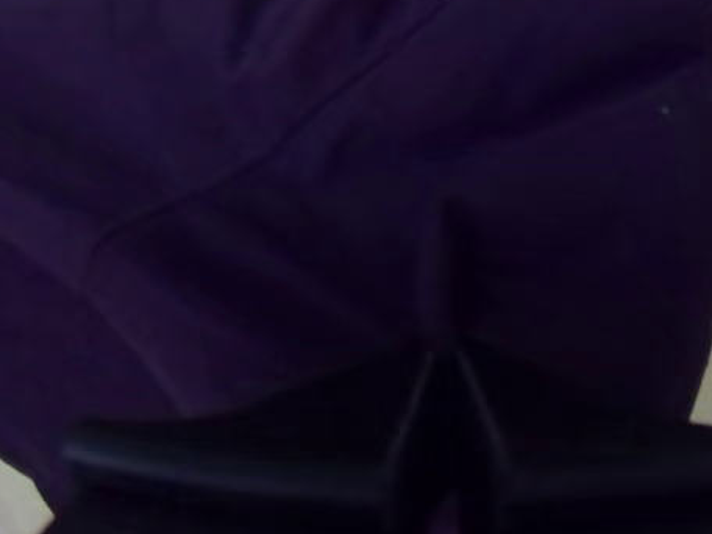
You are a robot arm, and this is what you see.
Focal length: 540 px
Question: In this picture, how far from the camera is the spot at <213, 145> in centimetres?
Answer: Approx. 19.4 centimeters

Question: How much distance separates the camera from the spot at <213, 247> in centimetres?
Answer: Approx. 19.4 centimeters

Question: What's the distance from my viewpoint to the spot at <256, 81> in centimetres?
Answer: Approx. 18.2 centimeters

